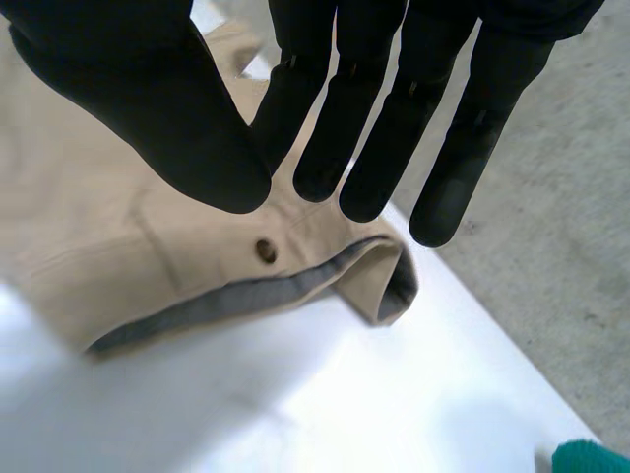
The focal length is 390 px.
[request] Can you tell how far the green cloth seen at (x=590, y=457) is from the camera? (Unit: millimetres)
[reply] 318
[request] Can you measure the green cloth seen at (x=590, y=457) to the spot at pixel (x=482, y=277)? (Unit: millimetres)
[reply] 321
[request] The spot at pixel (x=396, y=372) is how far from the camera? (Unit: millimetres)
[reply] 302
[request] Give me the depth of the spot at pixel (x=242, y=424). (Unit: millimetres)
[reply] 184
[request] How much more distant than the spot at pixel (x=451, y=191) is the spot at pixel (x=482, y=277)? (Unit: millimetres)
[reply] 494
